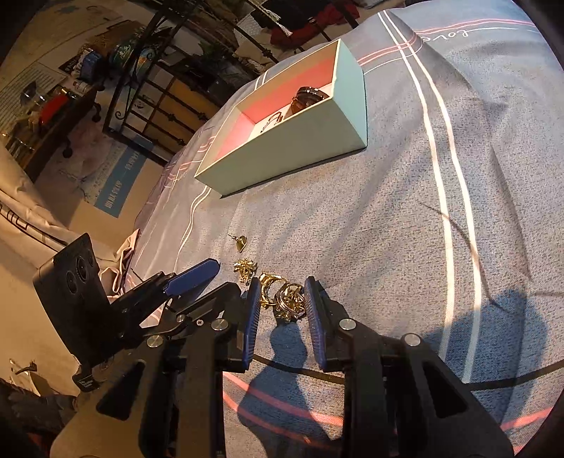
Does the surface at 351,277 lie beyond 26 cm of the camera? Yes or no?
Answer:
No
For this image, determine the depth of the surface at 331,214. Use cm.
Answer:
13.5 cm
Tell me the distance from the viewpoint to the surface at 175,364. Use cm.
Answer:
5.9 cm
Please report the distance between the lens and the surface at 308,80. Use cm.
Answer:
23.4 cm
